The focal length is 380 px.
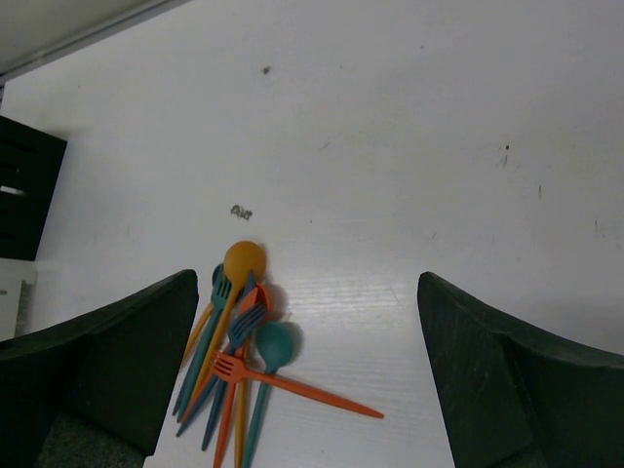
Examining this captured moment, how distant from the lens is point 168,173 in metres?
0.475

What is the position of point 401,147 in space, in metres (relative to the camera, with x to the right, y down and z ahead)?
(0.074, -0.077, 0.353)

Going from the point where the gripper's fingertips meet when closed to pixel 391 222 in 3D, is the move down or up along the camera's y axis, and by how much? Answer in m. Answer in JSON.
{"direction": "up", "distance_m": 0.027}

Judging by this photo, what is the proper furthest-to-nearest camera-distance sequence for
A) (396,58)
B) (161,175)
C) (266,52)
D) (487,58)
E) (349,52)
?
(161,175) > (266,52) > (349,52) > (396,58) > (487,58)

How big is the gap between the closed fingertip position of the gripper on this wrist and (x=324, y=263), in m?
0.214

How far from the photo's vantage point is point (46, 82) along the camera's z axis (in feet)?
2.107

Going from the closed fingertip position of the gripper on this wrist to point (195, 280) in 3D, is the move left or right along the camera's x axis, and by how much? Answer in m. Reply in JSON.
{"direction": "left", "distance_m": 0.043}

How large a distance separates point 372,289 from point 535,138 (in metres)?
0.182

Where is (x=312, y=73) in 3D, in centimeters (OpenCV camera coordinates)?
(-0.9, -17.0, 41.2)

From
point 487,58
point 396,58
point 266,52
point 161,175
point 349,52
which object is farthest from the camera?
point 161,175

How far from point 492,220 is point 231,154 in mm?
285

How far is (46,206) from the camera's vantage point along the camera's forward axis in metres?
0.563

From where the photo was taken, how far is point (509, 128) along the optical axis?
0.316 meters

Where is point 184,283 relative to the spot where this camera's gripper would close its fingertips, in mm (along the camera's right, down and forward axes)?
(-43, 0, -13)

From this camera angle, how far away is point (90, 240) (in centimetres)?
51.4

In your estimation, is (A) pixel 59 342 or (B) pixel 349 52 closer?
(A) pixel 59 342

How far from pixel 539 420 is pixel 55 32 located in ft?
2.873

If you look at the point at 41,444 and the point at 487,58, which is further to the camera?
the point at 487,58

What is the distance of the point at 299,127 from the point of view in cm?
40.5

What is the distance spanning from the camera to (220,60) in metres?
0.474

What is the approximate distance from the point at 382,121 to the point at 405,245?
122 millimetres

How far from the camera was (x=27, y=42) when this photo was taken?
27.38 inches

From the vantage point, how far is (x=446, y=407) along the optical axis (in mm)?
115

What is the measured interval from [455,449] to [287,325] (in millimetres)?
270

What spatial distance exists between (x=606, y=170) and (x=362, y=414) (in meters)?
0.271

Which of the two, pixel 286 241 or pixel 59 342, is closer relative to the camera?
pixel 59 342

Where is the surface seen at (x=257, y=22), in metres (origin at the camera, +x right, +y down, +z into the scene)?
(-0.076, -0.253, 0.461)
